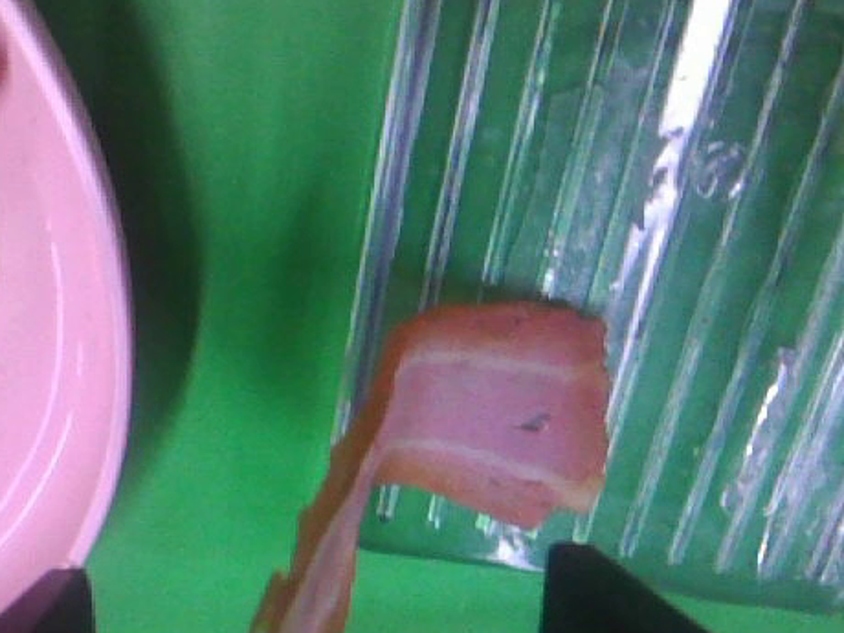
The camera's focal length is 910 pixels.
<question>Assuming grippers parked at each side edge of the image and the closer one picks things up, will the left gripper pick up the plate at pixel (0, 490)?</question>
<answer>yes</answer>
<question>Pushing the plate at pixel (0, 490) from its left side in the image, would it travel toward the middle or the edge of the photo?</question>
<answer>the middle</answer>
